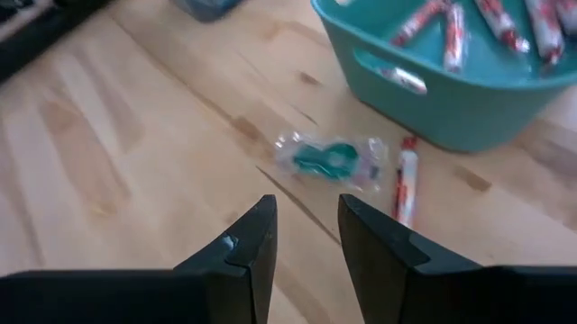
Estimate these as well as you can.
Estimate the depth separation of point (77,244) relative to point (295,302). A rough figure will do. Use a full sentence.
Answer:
Subtracting the depth of point (295,302) from that of point (77,244) gives 6cm.
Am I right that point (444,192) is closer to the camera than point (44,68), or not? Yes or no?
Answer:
yes
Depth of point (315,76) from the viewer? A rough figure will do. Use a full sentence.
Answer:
The estimated depth of point (315,76) from the camera is 25cm.
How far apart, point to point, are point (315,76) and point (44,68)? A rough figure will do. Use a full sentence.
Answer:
The vector from point (315,76) to point (44,68) has a length of 38cm.
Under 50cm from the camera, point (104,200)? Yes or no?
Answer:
yes
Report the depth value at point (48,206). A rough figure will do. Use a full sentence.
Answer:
From the viewpoint of this photo, point (48,206) is 26cm away.
